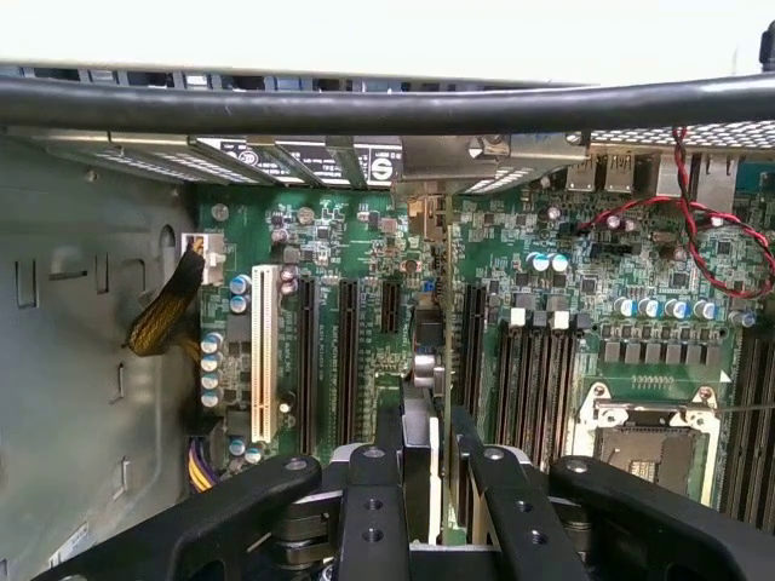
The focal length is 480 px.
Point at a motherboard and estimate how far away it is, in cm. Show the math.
Pixel: (596, 344)
Edge pixels: (201, 308), (743, 340)
Span in the image = √((743 − 201)² + (340 − 308)²) = 543 px
Actual span ≈ 27.5 cm
Depth = focal length × actual span / span in the image = 480 × 27.5 / 543 = 24.3 cm
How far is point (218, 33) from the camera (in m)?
0.077
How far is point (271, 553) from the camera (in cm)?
9.7
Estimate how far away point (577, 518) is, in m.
0.100
